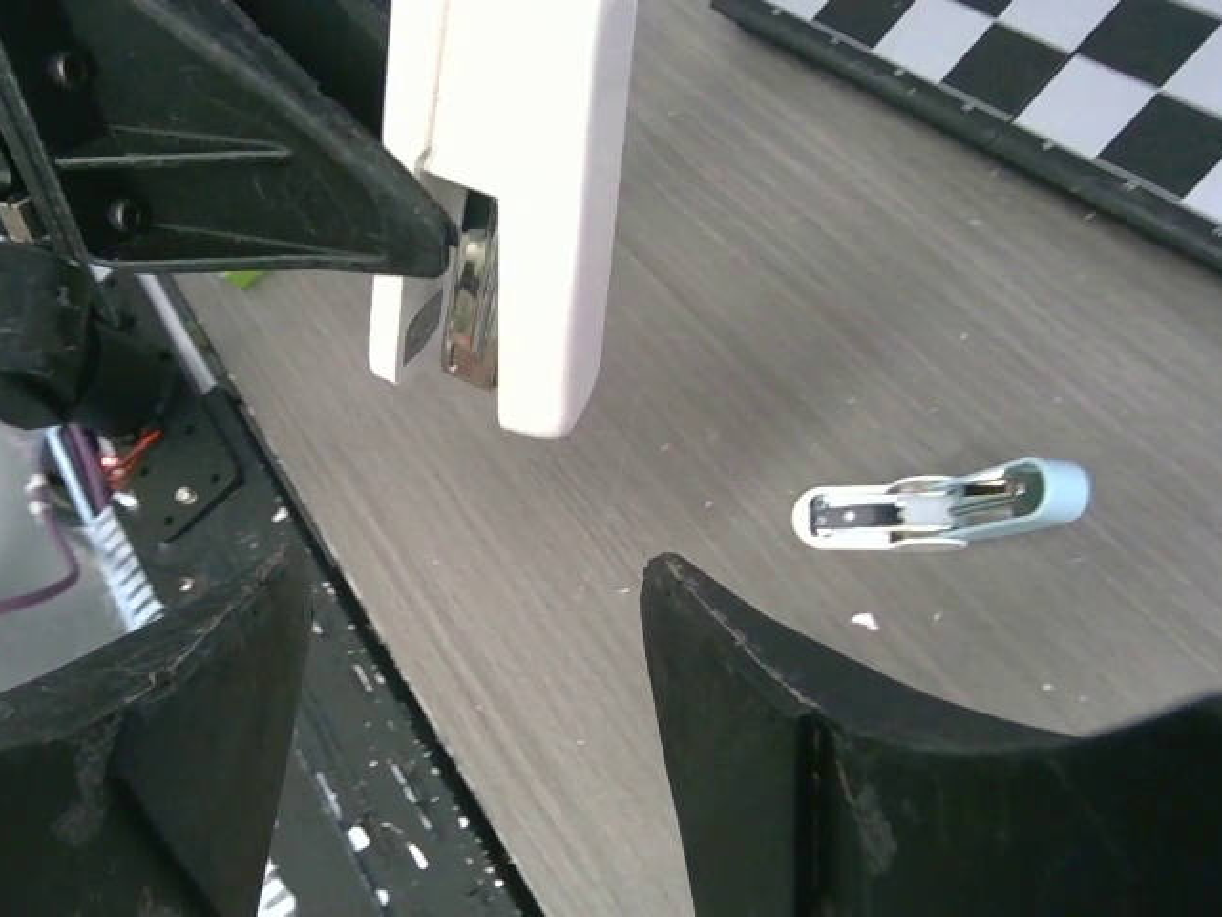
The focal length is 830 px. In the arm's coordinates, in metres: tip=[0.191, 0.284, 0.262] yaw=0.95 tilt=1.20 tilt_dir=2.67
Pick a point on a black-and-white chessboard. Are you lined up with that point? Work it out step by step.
Black-and-white chessboard: pixel (1138, 96)
Where the gripper would land if it went straight down: (682, 661)
Gap right in the image ≈ 0.203 m
Gap up in the image ≈ 0.214 m
Image right, in the arm's axes = (cos(yaw), sin(yaw)) = (cos(0.95), sin(0.95)) = (0.582, 0.813)
Image up, in the arm's axes = (-sin(yaw), cos(yaw)) = (-0.813, 0.582)
Move = gap right × image right + gap up × image up = 0.203 × (0.582, 0.813) + 0.214 × (-0.813, 0.582) = (-0.056, 0.290) m
New position = tip + move = (0.191, 0.284) + (-0.056, 0.290) = (0.135, 0.574) m
Distance to move = √((-0.056)² + 0.290²) = 0.295 m
Lined up (within 0.02 m)? 0.295 ≥ 0.02, so no
